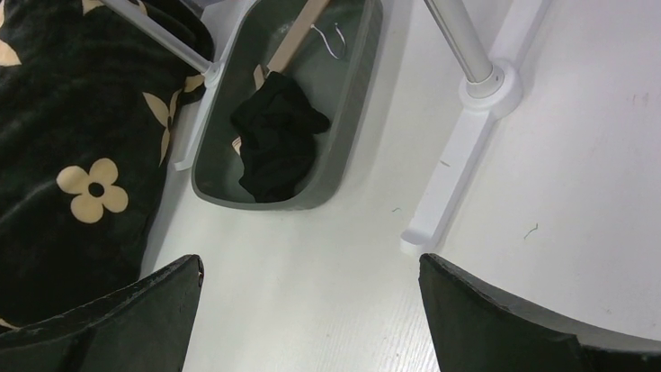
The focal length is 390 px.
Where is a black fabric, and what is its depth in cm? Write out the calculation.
Location: (278, 122)
Edges: (240, 178), (310, 105)
Apparent size = √((310 − 240)² + (178 − 105)²) = 101 px
Real size ≈ 15.0 cm
Distance = focal length × real size / apparent size = 390 × 15.0 / 101 = 57.9 cm
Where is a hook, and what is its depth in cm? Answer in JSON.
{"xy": [315, 27], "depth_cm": 54.8}
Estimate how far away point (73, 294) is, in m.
0.599
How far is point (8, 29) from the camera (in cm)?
55.3
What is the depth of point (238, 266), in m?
0.553
